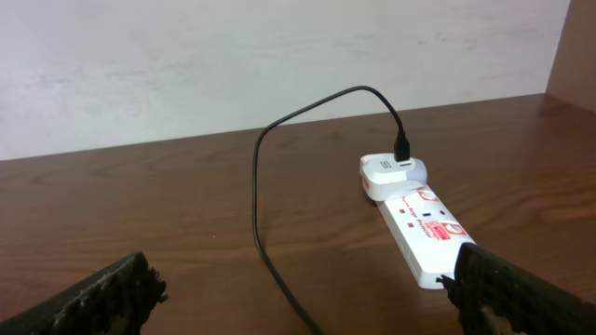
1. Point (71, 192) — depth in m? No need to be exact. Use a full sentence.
The camera sees point (71, 192) at a depth of 0.48 m.
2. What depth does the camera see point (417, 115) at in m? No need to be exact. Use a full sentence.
The image puts point (417, 115) at a depth of 0.59 m.
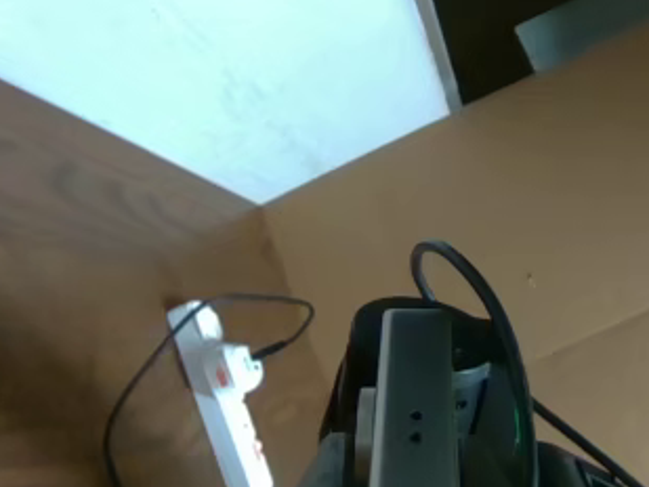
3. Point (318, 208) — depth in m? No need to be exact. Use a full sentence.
The camera sees point (318, 208) at a depth of 1.14 m.
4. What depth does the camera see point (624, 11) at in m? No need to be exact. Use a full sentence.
The image puts point (624, 11) at a depth of 1.01 m.
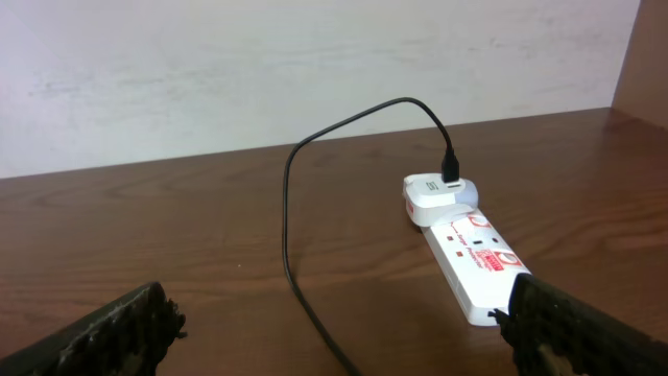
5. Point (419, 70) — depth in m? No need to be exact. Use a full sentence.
The camera sees point (419, 70) at a depth of 0.57 m.
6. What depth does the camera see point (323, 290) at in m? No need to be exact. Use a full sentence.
The image puts point (323, 290) at a depth of 0.31 m.
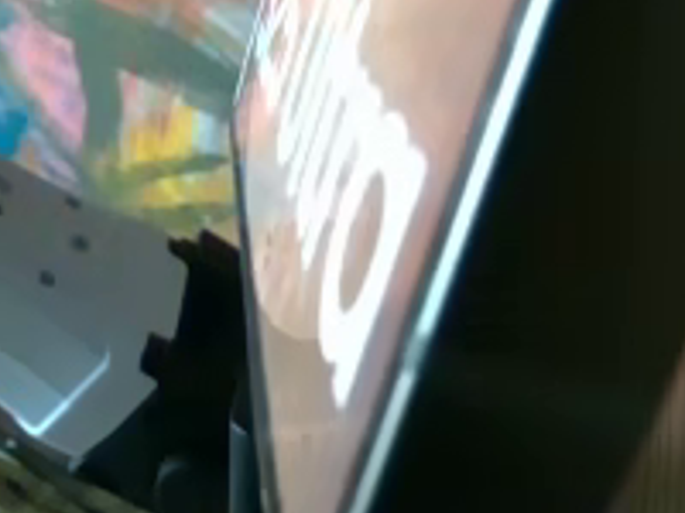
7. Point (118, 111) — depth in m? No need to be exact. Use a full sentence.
The camera sees point (118, 111) at a depth of 1.21 m.
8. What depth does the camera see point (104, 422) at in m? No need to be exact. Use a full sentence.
The image puts point (104, 422) at a depth of 0.32 m.
